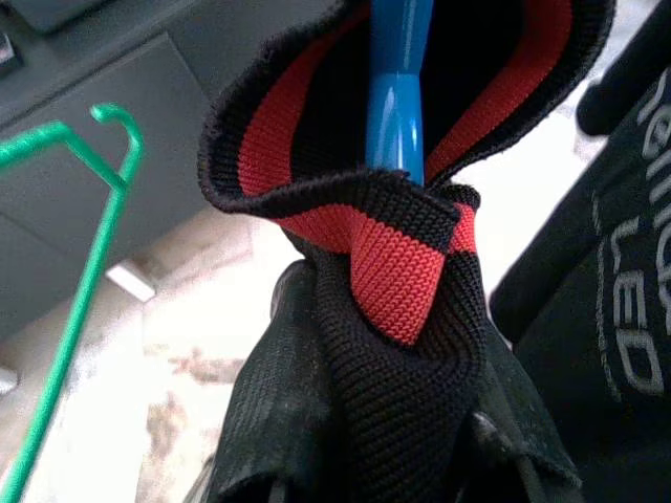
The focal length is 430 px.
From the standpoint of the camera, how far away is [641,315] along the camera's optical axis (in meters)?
0.250

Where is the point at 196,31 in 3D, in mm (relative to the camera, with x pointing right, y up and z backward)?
(-206, 321, -611)

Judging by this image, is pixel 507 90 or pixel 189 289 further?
pixel 189 289

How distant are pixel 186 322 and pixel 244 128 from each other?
3.193 ft

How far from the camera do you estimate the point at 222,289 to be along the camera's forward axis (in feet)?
3.227

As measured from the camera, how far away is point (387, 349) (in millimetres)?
57

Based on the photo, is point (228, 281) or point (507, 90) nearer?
point (507, 90)

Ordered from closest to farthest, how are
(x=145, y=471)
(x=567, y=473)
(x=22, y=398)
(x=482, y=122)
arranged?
1. (x=567, y=473)
2. (x=482, y=122)
3. (x=145, y=471)
4. (x=22, y=398)

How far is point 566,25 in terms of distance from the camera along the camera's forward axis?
63 mm

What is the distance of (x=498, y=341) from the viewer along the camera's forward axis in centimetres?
6.3

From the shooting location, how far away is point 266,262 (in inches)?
39.03

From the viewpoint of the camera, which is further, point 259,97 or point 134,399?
point 134,399

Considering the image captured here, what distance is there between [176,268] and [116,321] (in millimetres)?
185

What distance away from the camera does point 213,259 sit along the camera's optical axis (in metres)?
1.036

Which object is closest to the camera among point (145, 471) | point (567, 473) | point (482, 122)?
point (567, 473)

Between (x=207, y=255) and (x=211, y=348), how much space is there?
24.8cm

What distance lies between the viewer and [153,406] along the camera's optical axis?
34.70 inches

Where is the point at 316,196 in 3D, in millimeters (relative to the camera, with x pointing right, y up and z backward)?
(-3, 8, -59)

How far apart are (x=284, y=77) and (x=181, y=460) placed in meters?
0.906

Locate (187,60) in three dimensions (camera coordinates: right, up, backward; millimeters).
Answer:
(-226, 288, -628)

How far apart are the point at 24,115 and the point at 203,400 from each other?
58.6cm

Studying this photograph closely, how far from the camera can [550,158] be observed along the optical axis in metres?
0.946
